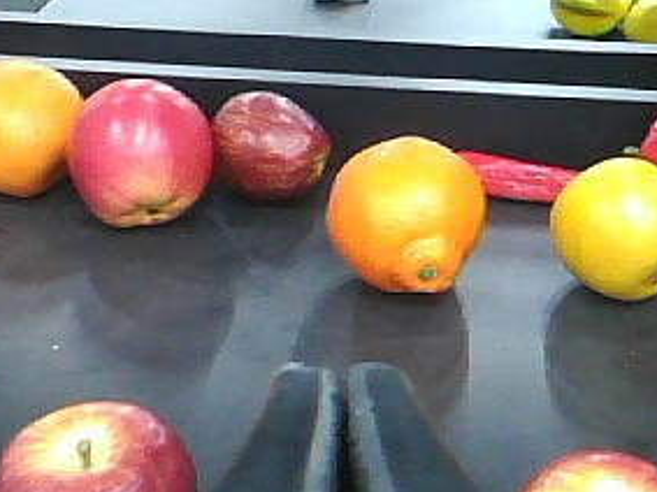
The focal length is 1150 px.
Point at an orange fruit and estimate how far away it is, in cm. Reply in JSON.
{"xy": [407, 203], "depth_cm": 65.1}
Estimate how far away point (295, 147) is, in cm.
77.2
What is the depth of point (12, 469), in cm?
43.5
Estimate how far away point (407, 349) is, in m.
0.637
